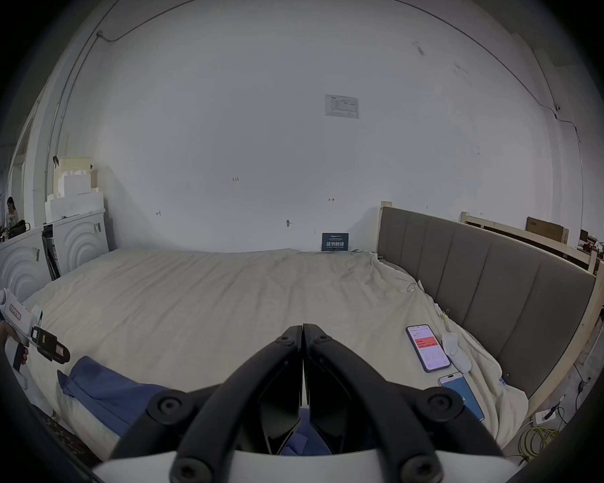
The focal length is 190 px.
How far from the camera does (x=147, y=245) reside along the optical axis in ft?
3.953

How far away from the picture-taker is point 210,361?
35.7 cm

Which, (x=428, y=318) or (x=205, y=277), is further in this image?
(x=205, y=277)

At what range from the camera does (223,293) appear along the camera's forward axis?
649mm

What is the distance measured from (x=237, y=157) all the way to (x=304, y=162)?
0.425 m

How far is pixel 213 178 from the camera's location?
111.2 cm

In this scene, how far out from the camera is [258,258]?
3.454 ft

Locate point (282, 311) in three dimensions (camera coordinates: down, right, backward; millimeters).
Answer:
(221, -64, -573)

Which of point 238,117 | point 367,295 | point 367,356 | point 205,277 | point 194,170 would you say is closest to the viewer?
point 367,356

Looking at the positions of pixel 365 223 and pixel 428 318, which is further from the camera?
pixel 365 223

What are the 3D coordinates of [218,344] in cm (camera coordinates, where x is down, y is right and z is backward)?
(26.5, -21.6, -41.5)

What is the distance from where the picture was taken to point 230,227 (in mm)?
1194

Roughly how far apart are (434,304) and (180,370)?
747mm

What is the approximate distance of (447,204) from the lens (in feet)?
3.902

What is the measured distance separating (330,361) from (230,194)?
122.5 cm

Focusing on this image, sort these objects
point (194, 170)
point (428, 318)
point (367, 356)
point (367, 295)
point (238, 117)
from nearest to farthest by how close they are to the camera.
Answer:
1. point (367, 356)
2. point (428, 318)
3. point (367, 295)
4. point (238, 117)
5. point (194, 170)

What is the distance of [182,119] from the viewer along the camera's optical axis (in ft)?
3.234

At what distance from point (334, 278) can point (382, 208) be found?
59.3 cm

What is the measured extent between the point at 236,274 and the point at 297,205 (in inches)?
23.06

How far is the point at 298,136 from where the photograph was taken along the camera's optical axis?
1067mm

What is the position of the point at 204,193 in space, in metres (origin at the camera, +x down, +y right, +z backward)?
(-0.318, -0.647, -1.133)

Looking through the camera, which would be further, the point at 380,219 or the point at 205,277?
the point at 380,219

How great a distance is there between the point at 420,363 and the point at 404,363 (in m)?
0.044
